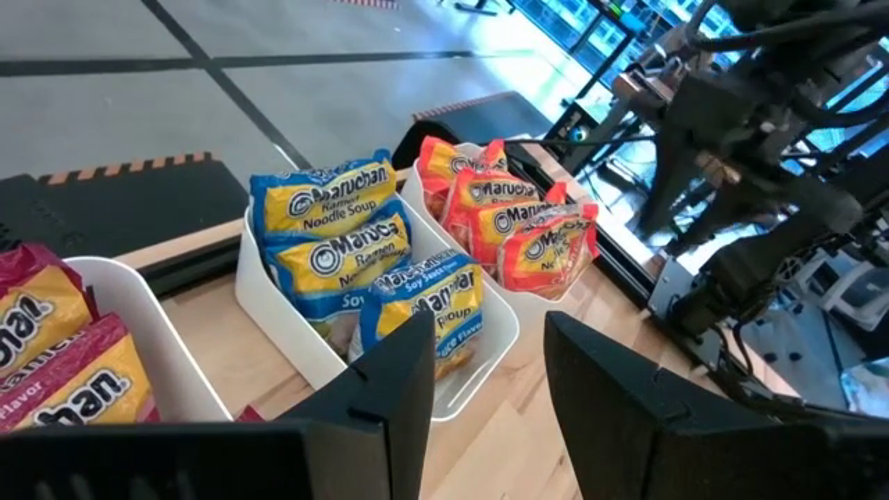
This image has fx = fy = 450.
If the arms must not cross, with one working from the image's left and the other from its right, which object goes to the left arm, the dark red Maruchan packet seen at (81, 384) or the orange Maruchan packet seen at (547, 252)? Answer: the dark red Maruchan packet
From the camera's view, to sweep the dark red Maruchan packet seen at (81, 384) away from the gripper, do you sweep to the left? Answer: yes
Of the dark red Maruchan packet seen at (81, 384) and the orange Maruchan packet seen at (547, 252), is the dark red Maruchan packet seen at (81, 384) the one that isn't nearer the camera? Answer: no
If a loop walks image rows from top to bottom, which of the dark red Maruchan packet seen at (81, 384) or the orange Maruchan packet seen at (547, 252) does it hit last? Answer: the dark red Maruchan packet
